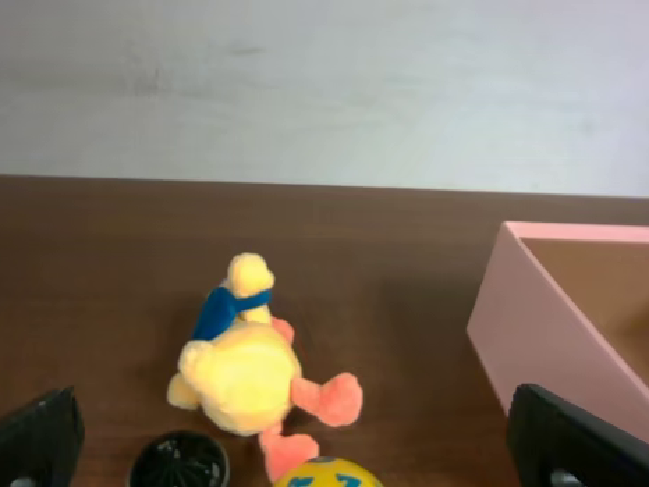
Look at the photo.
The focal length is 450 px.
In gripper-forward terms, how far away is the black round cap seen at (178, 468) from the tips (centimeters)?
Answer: 8.9 centimeters
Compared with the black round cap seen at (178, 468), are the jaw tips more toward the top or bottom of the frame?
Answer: Top
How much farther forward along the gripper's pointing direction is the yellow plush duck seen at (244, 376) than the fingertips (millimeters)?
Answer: 129 millimeters
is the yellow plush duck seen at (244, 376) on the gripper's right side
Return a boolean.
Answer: False
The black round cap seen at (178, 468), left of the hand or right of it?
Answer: Left
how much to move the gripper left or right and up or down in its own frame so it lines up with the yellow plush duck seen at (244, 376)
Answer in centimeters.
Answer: Left by 3.0 centimeters, down by 10.5 centimeters
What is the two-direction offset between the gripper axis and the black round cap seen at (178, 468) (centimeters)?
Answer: Left by 6.1 centimeters, down by 13.1 centimeters
